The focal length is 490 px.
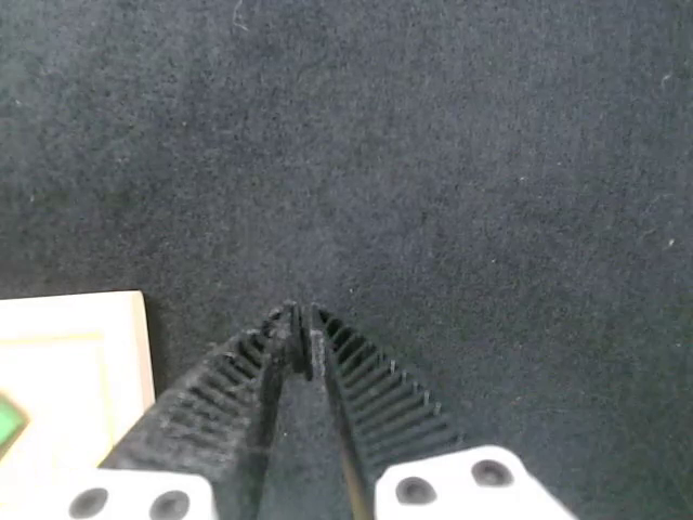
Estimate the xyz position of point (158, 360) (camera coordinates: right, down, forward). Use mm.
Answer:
(-54, 32, 148)

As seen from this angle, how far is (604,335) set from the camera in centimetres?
14.7

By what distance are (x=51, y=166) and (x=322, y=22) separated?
89mm

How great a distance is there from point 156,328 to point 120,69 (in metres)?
0.076

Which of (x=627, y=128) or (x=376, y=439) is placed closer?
(x=376, y=439)

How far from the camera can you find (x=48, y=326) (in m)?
0.144

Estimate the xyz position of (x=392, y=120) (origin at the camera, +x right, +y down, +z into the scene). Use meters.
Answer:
(0.015, -0.038, 0.143)

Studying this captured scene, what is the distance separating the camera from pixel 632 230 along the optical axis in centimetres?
14.5

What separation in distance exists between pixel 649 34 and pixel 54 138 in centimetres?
17.5

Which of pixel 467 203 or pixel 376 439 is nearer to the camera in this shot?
pixel 376 439

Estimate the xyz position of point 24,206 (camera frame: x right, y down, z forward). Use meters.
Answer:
(-0.093, -0.014, 0.145)

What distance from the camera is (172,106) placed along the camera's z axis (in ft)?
0.471

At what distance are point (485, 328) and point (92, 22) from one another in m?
0.145

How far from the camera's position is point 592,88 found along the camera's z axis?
0.143 m

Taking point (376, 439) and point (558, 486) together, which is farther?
point (558, 486)

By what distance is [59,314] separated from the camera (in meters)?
0.144

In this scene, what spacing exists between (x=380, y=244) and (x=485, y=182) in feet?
0.117

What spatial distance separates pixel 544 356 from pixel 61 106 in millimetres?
160

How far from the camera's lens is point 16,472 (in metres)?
0.147

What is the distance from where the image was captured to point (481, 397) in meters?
0.148

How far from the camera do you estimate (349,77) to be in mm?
143
